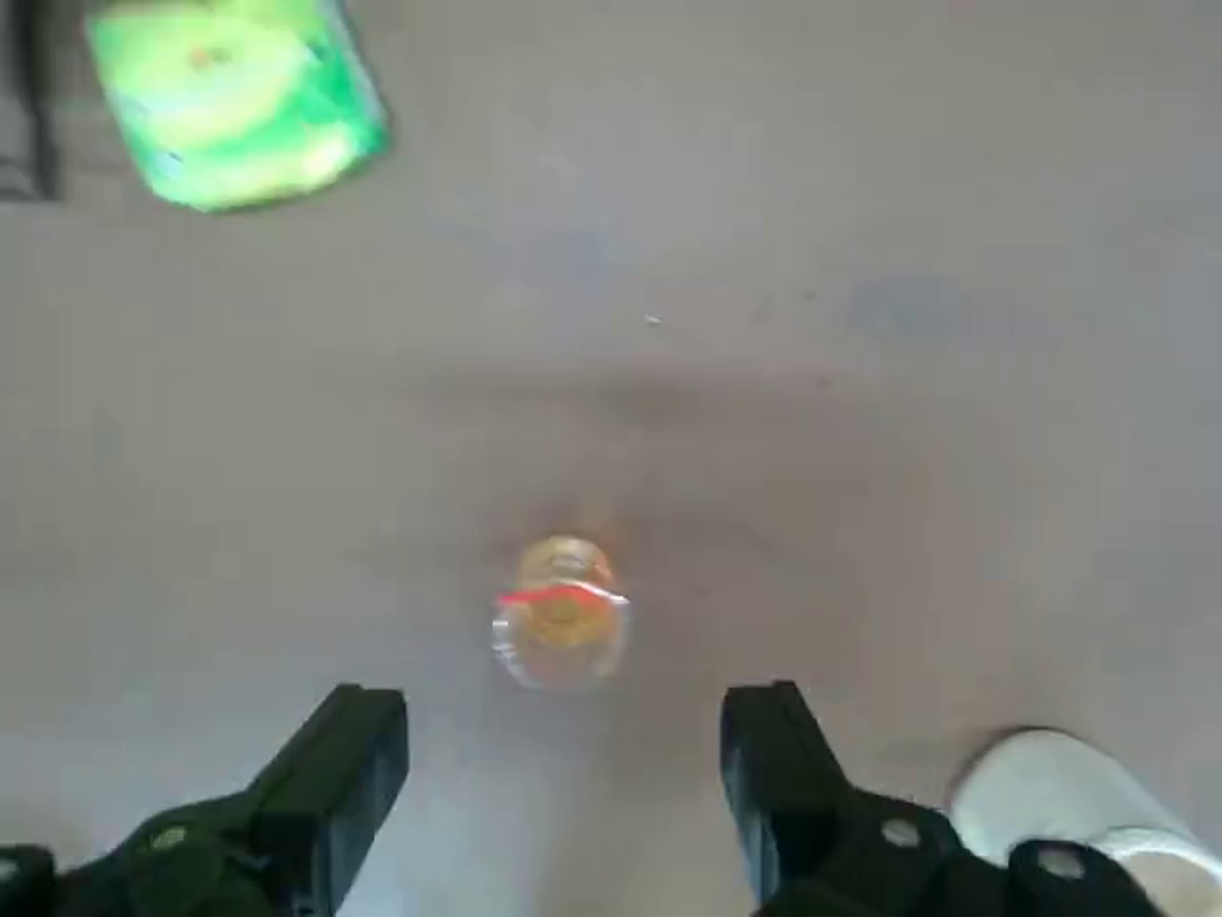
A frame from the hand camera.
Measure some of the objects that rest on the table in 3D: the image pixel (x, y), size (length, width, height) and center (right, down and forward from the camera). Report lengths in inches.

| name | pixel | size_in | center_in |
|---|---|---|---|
| small clear plastic bottle | [564, 623] | [3.5, 3.2, 3.6] | [-1.2, 3.9, 19.7] |

